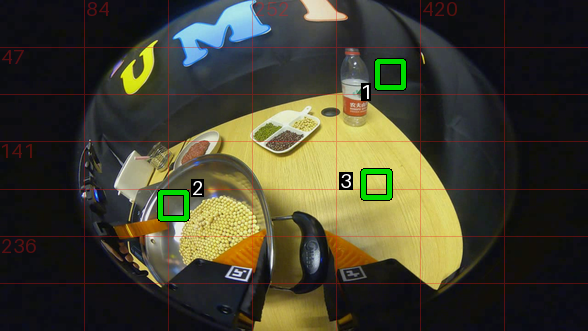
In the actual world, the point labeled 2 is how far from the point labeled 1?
80.3 cm
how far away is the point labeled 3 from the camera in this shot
22.2 cm
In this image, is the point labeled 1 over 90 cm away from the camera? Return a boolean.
False
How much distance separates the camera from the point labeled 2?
20.0 cm
